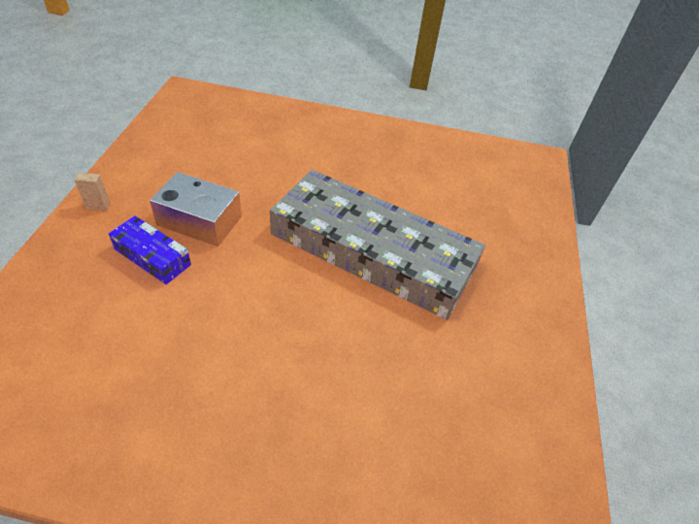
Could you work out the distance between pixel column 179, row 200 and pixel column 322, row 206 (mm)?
Approximately 180 millimeters
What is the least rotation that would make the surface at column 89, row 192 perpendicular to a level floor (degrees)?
Approximately 0°
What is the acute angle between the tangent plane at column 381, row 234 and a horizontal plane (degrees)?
Approximately 0°
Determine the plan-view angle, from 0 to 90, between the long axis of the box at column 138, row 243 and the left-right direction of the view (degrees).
Approximately 35°
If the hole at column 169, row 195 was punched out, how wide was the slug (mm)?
Approximately 21 millimeters
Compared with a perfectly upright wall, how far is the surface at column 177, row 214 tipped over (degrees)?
Approximately 1°
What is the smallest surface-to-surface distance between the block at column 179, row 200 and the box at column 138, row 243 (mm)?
Approximately 21 millimeters
